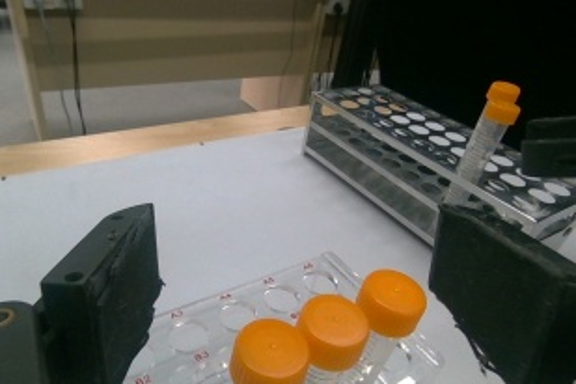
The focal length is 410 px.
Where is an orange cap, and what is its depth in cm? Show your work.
Location: (269, 364)
Endpoints: (234, 350), (305, 373)
Span in pixels = √((305 - 234)² + (373 - 350)²) = 75 px
Real span ≈ 1.9 cm
Distance from the camera = focal length · real span / span in pixels = 410 · 1.9 / 75 = 10.4 cm
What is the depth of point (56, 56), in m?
1.365
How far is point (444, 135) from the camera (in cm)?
36.8
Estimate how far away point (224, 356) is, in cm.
16.6
